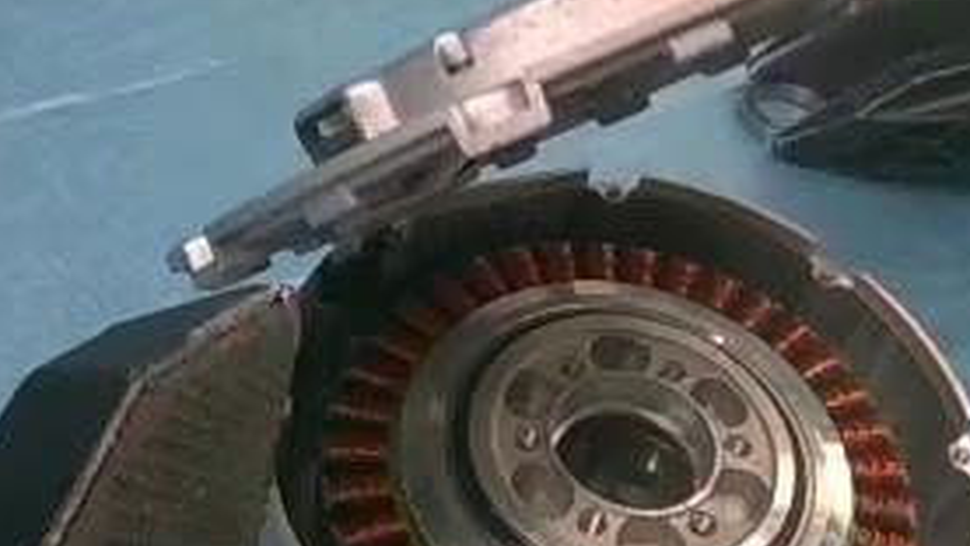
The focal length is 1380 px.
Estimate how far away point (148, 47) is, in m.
0.264
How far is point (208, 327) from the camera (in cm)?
8.9
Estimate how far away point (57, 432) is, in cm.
7.4
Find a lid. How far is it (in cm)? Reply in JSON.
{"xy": [565, 47], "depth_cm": 13.2}
